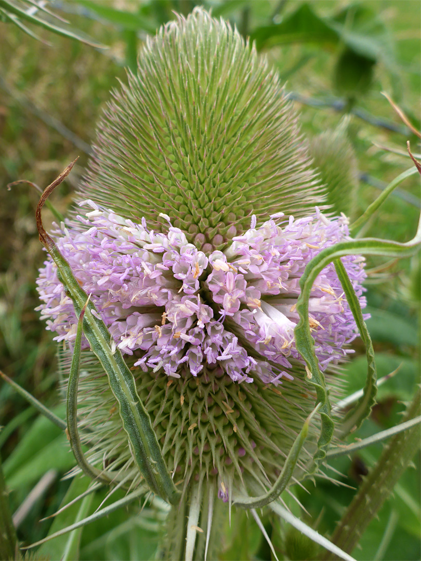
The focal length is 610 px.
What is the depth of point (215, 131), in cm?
9.7
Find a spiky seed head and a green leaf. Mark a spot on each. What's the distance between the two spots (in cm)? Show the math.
Spiky seed head: at (199, 271), depth ≈ 8.8 cm
Green leaf: at (114, 371), depth ≈ 8.0 cm
Offset in the image plane ≈ 1.7 cm
Depth offset = 8.8 − 8.0 = 0.8 cm
Distance = √(offset in the image plane² + depth offset²) = √(1.7² + 0.8²) = 1.9 cm
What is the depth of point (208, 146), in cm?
9.7
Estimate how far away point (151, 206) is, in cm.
9.6
